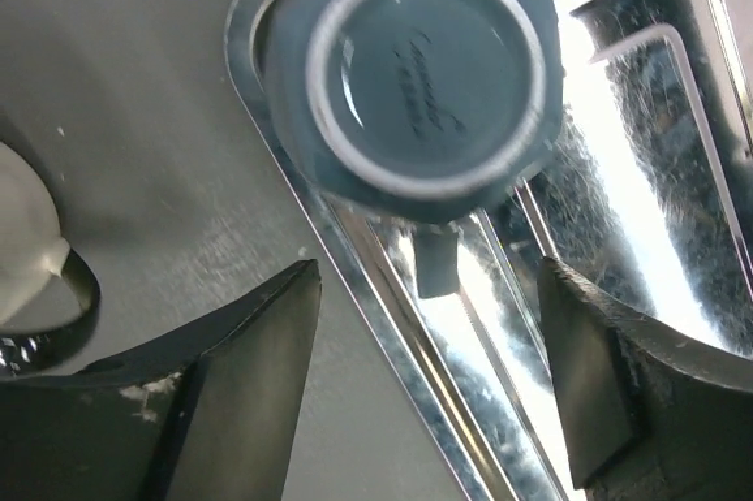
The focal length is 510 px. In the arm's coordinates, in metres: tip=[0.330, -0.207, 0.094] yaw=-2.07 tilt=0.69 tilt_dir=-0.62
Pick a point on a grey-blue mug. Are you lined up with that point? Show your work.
Grey-blue mug: pixel (412, 67)
Going straight down, the gripper lands at: (424, 264)
Error right in the picture ≈ -0.006 m
Error up in the picture ≈ 0.056 m
Picture right, in the arm's axes = (cos(yaw), sin(yaw)) = (cos(-2.07), sin(-2.07)) = (-0.479, -0.878)
Picture up, in the arm's axes = (-sin(yaw), cos(yaw)) = (0.878, -0.479)
Move = error right × picture right + error up × picture up = -0.006 × (-0.479, -0.878) + 0.056 × (0.878, -0.479) = (0.052, -0.022) m
Goal = tip + move = (0.330, -0.207) + (0.052, -0.022) = (0.382, -0.229) m
Length of the move = √(0.052² + (-0.022)²) = 0.056 m
Lined up (within 0.02 m)? 0.056 ≥ 0.02, so no
